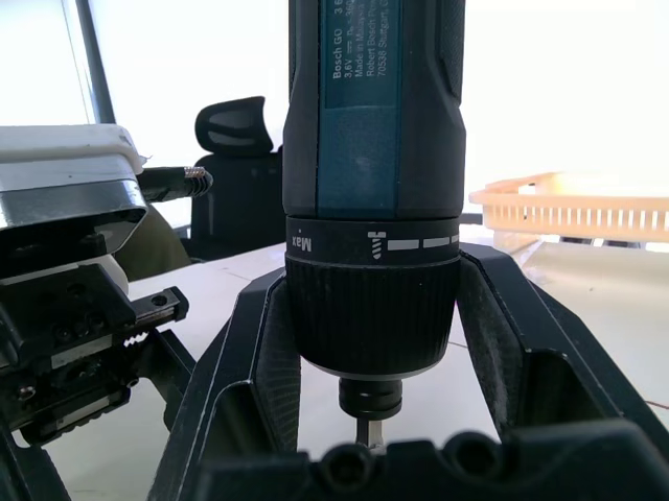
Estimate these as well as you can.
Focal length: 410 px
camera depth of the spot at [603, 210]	39 cm
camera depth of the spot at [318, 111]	7 cm
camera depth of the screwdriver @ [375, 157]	7 cm
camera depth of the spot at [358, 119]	7 cm
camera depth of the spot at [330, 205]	8 cm
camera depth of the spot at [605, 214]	39 cm
